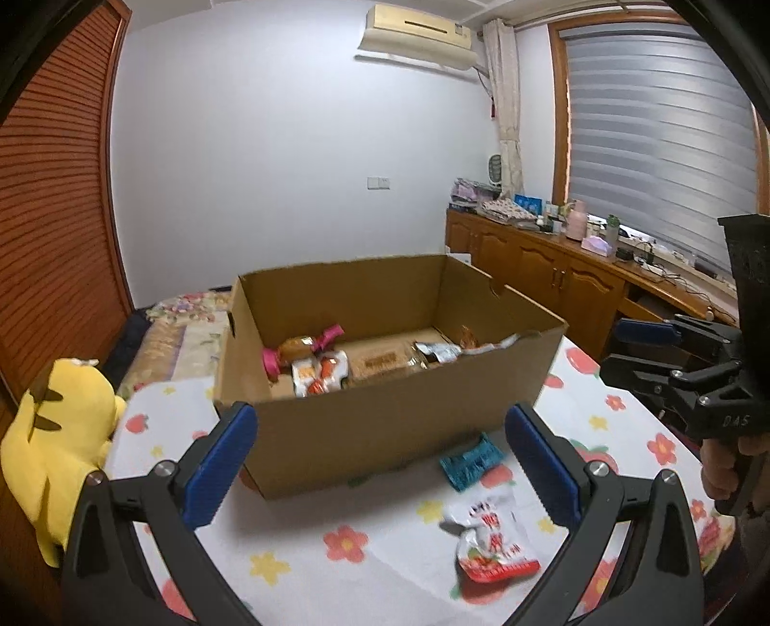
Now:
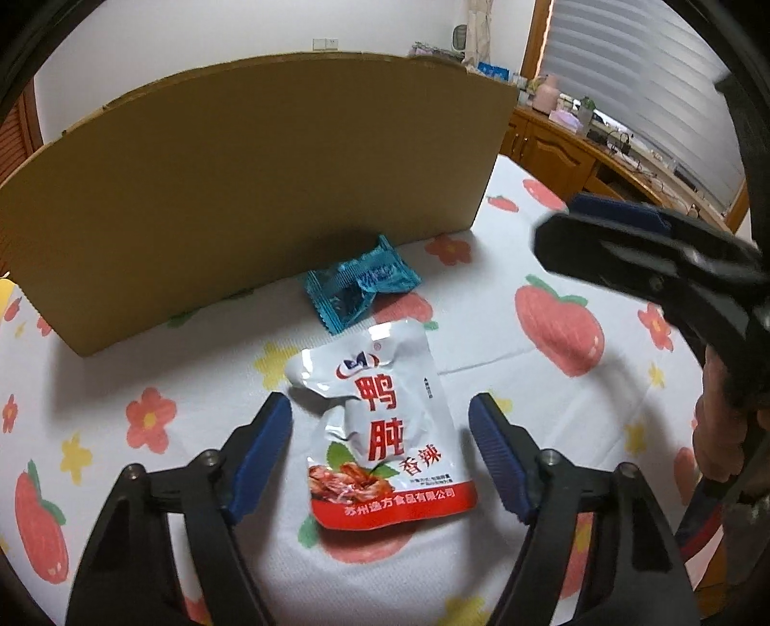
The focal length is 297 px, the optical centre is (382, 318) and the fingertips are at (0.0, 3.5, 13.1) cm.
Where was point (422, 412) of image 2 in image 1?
[511, 529]
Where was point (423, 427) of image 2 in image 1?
[512, 536]
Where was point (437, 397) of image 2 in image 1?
[518, 521]
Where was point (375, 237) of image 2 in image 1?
[478, 432]
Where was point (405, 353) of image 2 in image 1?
[502, 501]
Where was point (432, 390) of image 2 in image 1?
[515, 517]
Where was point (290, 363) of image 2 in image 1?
[444, 511]
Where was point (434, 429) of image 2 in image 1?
[517, 536]
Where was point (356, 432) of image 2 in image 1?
[483, 540]
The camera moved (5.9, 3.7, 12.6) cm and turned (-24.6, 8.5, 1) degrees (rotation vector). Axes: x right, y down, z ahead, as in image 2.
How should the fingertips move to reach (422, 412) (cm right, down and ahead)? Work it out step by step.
In image 1: (511, 529)
Lens distortion: too large to triangulate
Estimated depth: about 12.3 cm
Right of the camera: about 1.7 cm
Down from the camera: about 4.1 cm
From the fingertips = (right, down, depth) - fingertips = (1.7, 4.1, 12.3) - (0.0, 3.5, 13.1) = (1.7, 0.6, -0.8) cm
Between the fingers? yes
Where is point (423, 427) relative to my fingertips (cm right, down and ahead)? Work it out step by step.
In image 1: (512, 536)
Lens distortion: too large to triangulate
Estimated depth: about 11.9 cm
Right of the camera: about 1.8 cm
Down from the camera: about 4.6 cm
From the fingertips = (right, down, depth) - fingertips = (1.8, 4.6, 11.9) - (0.0, 3.5, 13.1) = (1.8, 1.1, -1.2) cm
Between the fingers? yes
